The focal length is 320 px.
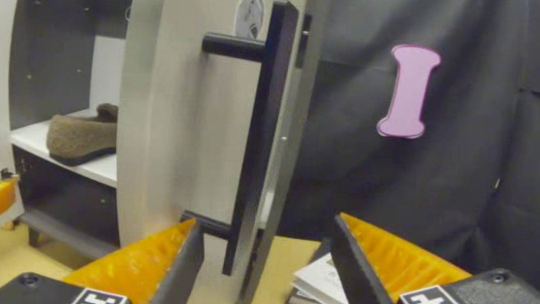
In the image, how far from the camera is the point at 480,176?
0.864m

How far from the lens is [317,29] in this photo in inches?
10.90

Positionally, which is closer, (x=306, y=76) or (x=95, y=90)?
(x=306, y=76)

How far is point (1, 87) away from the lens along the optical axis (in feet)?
1.231

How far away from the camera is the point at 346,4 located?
0.722 metres

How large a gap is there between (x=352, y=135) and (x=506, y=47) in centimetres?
57.5

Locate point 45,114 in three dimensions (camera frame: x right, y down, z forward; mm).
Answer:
(-477, -68, 530)

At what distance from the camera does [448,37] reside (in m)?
0.706

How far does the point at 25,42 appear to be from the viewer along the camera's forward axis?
1.326 feet

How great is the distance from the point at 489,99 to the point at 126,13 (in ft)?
3.377

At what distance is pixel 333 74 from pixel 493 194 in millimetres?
736

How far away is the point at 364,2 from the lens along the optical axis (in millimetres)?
712

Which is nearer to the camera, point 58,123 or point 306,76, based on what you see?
point 306,76

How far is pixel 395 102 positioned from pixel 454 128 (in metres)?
0.221

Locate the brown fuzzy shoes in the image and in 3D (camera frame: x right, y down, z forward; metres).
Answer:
[82, 136], at (-0.281, -0.015, 0.408)

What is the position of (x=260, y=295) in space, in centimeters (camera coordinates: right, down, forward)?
(-1.8, 37.1, 63.3)

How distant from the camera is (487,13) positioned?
643mm

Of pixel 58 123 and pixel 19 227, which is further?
pixel 19 227
